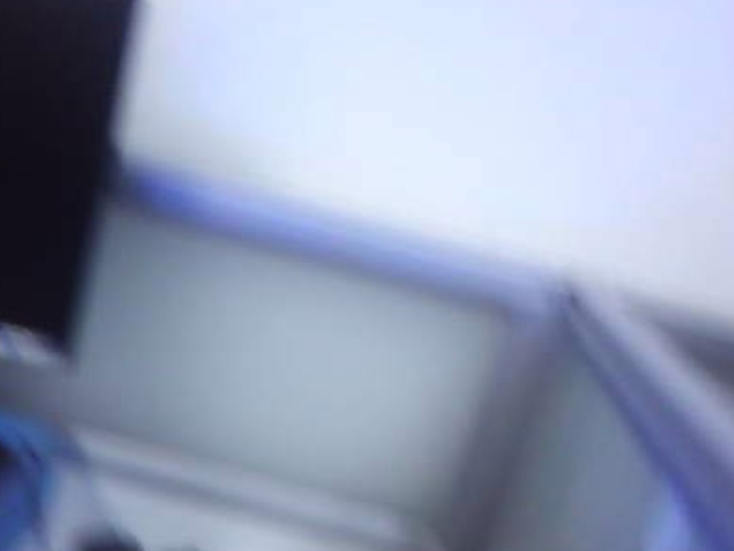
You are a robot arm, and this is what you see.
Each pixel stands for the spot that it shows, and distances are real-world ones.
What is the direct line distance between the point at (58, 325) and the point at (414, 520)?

15.1 inches.

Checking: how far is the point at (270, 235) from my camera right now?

29.6 inches.

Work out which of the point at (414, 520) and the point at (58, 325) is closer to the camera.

The point at (58, 325).

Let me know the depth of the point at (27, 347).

28.0 inches.

